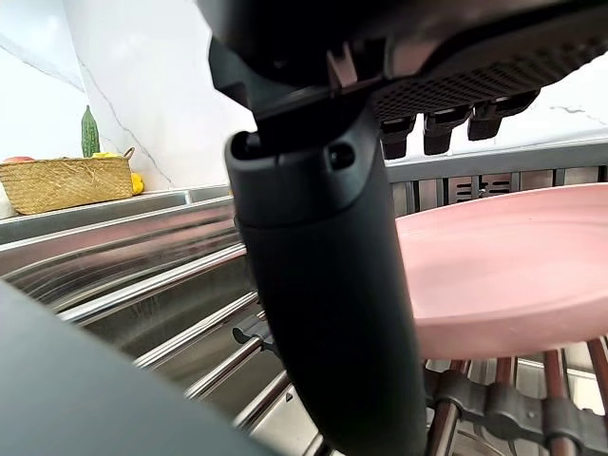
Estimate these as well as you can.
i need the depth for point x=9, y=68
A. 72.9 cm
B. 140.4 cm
A. 72.9 cm
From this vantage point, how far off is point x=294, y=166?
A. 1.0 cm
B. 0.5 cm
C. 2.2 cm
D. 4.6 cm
D. 4.6 cm
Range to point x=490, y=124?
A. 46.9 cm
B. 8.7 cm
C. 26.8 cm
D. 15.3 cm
D. 15.3 cm
